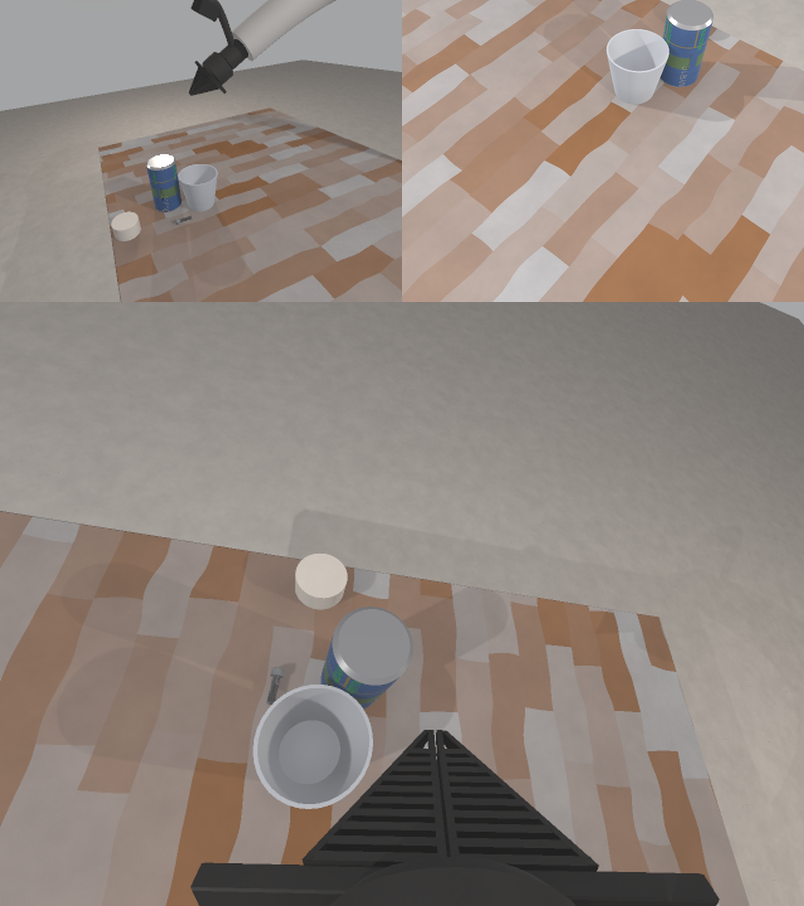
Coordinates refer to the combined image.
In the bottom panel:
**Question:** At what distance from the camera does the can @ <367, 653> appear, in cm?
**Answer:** About 29.0 cm.

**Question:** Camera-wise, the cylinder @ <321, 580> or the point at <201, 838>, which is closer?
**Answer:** It looks like the point at <201, 838> is nearer.

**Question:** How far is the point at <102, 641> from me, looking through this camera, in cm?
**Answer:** Depth: 35.4 cm.

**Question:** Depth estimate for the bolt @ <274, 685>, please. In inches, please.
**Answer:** The depth is 14.6 in.

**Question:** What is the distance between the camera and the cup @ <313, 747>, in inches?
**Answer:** The camera is 14.2 in from the cup @ <313, 747>.

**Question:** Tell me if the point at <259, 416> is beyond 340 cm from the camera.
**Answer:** nope

